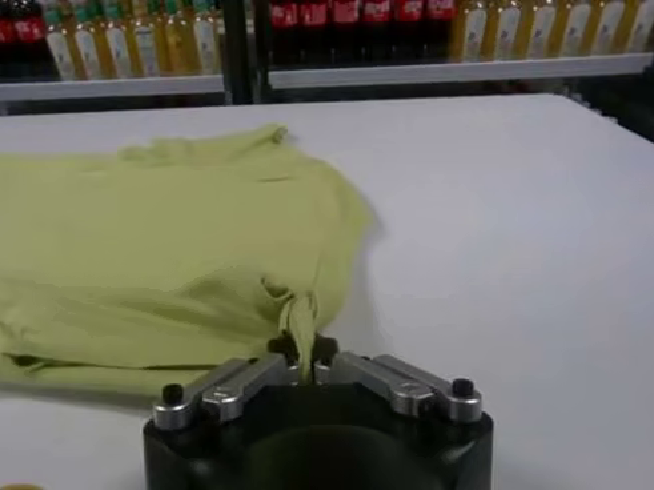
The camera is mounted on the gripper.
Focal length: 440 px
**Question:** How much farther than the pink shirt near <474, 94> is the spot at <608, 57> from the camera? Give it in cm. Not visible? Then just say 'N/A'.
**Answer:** N/A

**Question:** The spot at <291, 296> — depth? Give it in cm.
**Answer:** approximately 27.2cm

